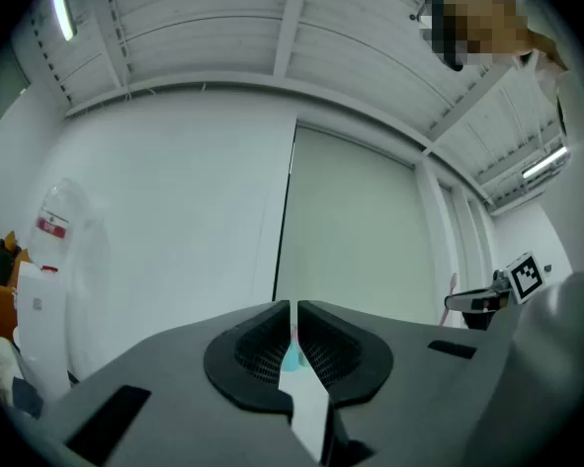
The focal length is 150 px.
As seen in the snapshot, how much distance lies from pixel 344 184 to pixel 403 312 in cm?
109.8

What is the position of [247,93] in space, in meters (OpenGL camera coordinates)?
(-0.403, 1.288, -1.021)

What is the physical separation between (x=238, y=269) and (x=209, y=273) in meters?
0.133

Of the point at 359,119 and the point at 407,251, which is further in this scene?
the point at 359,119

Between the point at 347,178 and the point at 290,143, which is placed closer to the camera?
the point at 290,143

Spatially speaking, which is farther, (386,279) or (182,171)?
(386,279)

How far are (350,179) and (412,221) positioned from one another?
73.5cm

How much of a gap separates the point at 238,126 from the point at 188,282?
3.370 ft

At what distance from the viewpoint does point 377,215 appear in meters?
1.092

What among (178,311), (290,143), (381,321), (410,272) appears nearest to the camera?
(381,321)

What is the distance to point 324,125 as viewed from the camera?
1.228 metres

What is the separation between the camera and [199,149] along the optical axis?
2.514 ft

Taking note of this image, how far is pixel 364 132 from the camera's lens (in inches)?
48.54

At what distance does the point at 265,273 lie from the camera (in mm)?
660

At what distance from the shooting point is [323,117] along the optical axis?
1156 millimetres

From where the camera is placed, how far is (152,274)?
0.539 m

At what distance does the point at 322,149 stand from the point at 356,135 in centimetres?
47.6

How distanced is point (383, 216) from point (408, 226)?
0.312m

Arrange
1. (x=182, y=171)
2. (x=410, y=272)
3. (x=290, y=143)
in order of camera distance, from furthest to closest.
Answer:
1. (x=410, y=272)
2. (x=290, y=143)
3. (x=182, y=171)

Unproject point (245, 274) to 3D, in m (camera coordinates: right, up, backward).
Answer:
(-0.208, -0.188, -0.641)

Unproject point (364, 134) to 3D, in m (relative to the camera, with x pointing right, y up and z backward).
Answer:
(0.734, 0.993, -1.253)

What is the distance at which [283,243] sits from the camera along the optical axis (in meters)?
0.869

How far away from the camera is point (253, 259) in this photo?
66.8 cm
